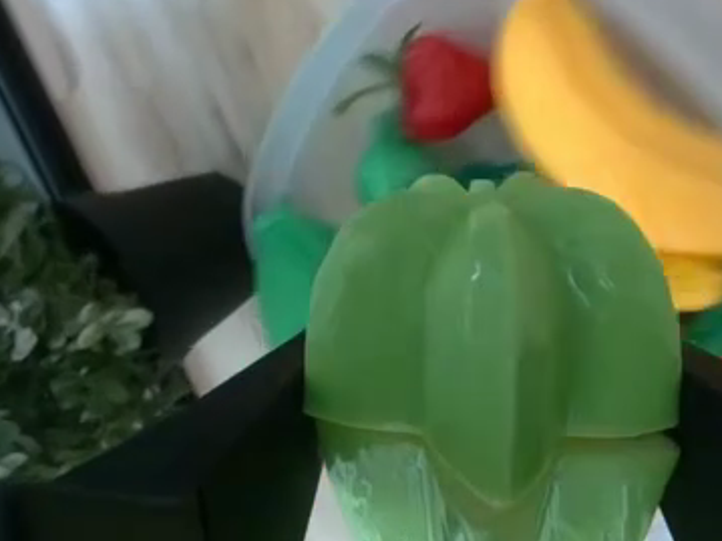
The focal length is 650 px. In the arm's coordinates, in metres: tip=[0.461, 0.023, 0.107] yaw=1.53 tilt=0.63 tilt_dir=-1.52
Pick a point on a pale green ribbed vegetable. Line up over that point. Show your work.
Pale green ribbed vegetable: pixel (491, 356)
Where the gripper would land: (472, 355)
Error right in the image ≈ 0.014 m
Error up in the image ≈ 0.015 m
Image right, in the arm's axes = (cos(yaw), sin(yaw)) = (cos(1.53), sin(1.53)) = (0.041, 0.999)
Image up, in the arm's axes = (-sin(yaw), cos(yaw)) = (-0.999, 0.041)
Move = error right × image right + error up × image up = 0.014 × (0.041, 0.999) + 0.015 × (-0.999, 0.041) = (-0.014, 0.015) m
New position = tip + move = (0.461, 0.023) + (-0.014, 0.015) = (0.447, 0.038) m
Length of the move = √((-0.014)² + 0.015²) = 0.021 m
Lined up before moving (within 0.02 m)? 0.021 ≥ 0.02, so no
